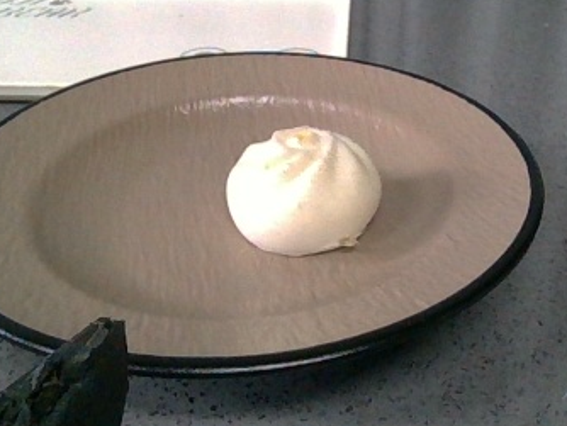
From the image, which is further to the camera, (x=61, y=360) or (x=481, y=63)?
(x=481, y=63)

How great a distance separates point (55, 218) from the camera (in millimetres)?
258

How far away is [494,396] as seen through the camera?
0.711ft

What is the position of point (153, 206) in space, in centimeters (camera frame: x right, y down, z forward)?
(-5.3, -0.3, 28.3)

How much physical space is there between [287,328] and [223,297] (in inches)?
2.12

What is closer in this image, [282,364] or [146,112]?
[282,364]

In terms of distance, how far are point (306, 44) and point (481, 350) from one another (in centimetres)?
33.0

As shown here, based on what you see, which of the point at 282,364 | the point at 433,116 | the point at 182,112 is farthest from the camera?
the point at 182,112

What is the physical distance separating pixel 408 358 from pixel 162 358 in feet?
0.309

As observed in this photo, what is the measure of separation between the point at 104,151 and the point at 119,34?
27.6 centimetres

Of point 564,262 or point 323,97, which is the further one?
point 323,97

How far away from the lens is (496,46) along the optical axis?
0.512 meters

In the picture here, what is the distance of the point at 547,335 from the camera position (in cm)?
23.9

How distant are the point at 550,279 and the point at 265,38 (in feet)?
1.084

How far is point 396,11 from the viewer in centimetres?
58.8

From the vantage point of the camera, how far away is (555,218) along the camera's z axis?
0.304 m

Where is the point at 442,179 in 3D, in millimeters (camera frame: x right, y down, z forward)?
(64, -14, 267)

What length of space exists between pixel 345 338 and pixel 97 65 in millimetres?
364

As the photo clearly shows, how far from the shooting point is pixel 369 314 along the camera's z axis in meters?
0.193

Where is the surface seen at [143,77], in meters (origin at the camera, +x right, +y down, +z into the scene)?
(-0.067, -0.066, 0.330)

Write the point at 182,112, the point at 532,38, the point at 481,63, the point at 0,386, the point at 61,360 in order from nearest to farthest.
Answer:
the point at 61,360 < the point at 0,386 < the point at 182,112 < the point at 481,63 < the point at 532,38

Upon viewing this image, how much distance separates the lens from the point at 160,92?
327 mm

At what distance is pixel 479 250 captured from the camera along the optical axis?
0.212 meters
